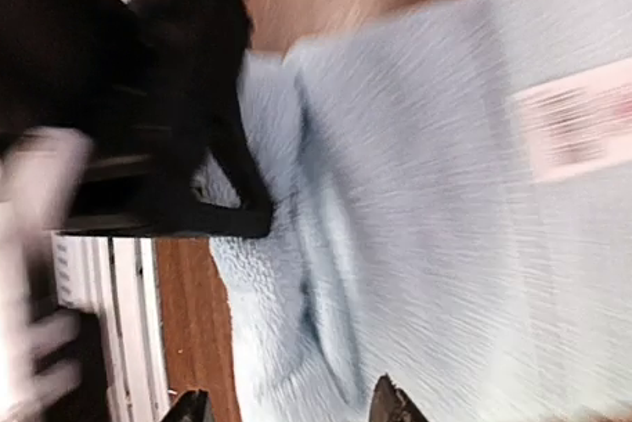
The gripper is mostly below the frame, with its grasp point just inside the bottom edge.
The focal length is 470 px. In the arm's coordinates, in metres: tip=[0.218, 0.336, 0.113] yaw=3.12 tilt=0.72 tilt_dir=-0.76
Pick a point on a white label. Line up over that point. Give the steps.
White label: pixel (596, 109)
Going straight down, the gripper lands at: (431, 303)
Gap right in the picture ≈ 0.067 m
Gap up in the picture ≈ 0.073 m
Picture right, in the arm's axes = (cos(yaw), sin(yaw)) = (cos(3.12), sin(3.12)) = (-1.000, 0.022)
Picture up, in the arm's axes = (-sin(yaw), cos(yaw)) = (-0.022, -1.000)
Move = gap right × picture right + gap up × picture up = 0.067 × (-1.000, 0.022) + 0.073 × (-0.022, -1.000) = (-0.069, -0.072) m
New position = tip + move = (0.218, 0.336) + (-0.069, -0.072) = (0.149, 0.264) m
Distance to move = √((-0.069)² + (-0.072)²) = 0.100 m
Lined up already (within 0.02 m)? 0.100 ≥ 0.02, so no
